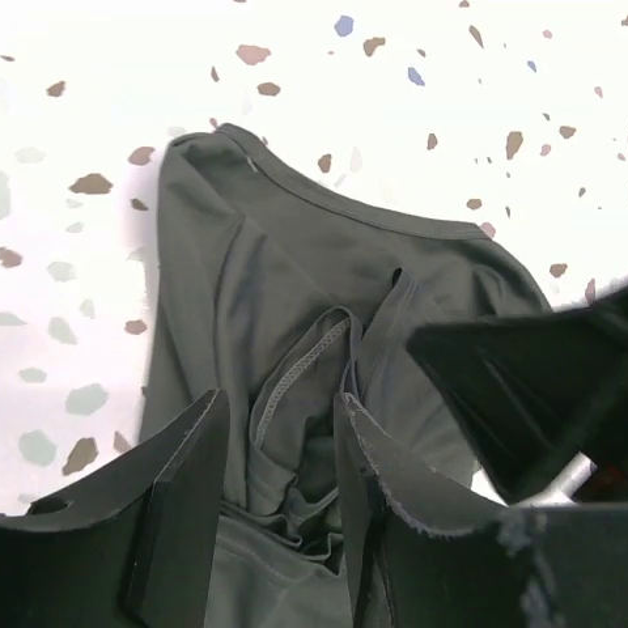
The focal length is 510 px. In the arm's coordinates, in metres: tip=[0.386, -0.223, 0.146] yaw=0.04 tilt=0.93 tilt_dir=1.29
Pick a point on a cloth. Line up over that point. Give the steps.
Cloth: pixel (297, 287)
Spot straight below the gripper: (191, 370)
Gap right in the picture ~ 0.059 m
Gap up in the picture ~ 0.046 m
Picture right, in the arm's axes = (cos(yaw), sin(yaw)) = (cos(0.04), sin(0.04)) = (0.999, 0.040)
Picture up, in the arm's axes = (-sin(yaw), cos(yaw)) = (-0.040, 0.999)
Move = gap right * picture right + gap up * picture up = 0.059 * (0.999, 0.040) + 0.046 * (-0.040, 0.999) = (0.057, 0.048) m
New position = tip + move = (0.386, -0.223) + (0.057, 0.048) = (0.443, -0.175) m
Length of the move = sqrt(0.057**2 + 0.048**2) = 0.075 m
Lined up already (within 0.02 m)? 0.075 >= 0.02, so no
